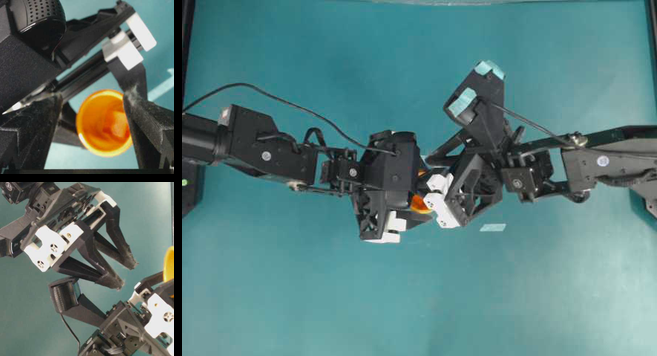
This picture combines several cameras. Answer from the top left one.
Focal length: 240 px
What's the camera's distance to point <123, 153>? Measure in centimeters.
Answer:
29.8 cm
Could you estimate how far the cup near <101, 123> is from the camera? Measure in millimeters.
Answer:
223 mm
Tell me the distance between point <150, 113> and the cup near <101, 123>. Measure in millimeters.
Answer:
116 mm
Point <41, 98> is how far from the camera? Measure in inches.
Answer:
8.1 in
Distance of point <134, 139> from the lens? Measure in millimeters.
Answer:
135 mm
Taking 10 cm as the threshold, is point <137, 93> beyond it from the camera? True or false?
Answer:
true
